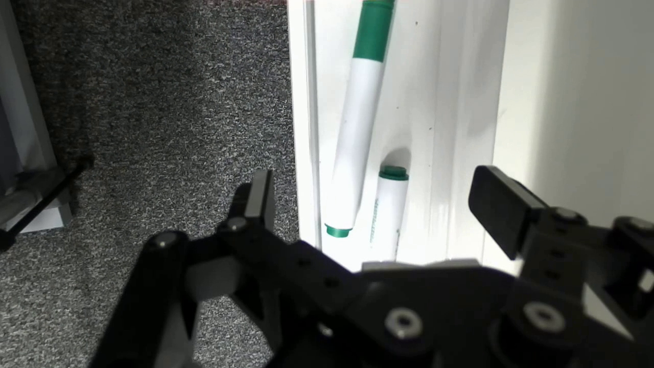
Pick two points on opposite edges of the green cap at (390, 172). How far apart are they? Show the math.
Actual span ~ 1.5 cm
Edges: (379, 171), (406, 174)
Span in pixels = sqrt((406 - 379)**2 + (174 - 171)**2) = 27 px
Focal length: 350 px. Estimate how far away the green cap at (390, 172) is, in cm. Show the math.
Depth = focal length * actual span / span in pixels = 350 * 1.5 / 27 = 19.4 cm
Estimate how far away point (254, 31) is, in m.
0.774
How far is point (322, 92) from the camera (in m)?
0.187
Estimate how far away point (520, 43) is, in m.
0.462
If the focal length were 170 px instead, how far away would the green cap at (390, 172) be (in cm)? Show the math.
Depth = focal length * actual span / span in pixels = 170 * 1.5 / 27 = 9.4 cm
